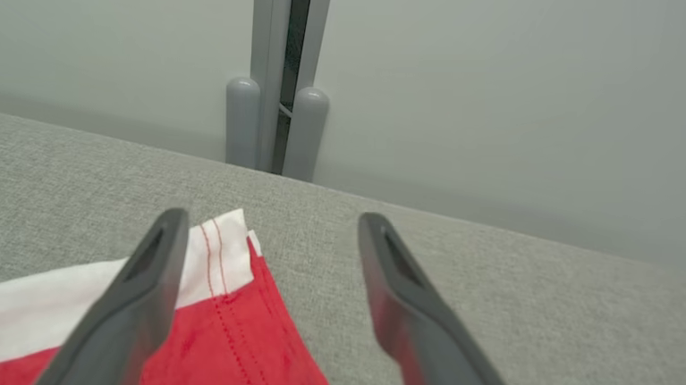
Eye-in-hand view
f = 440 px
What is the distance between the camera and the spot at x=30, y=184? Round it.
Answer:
19 centimeters
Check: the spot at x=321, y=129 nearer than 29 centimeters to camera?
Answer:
nope
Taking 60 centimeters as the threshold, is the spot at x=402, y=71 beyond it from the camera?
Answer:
nope
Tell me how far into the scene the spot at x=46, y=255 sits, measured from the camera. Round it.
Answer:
16 centimeters
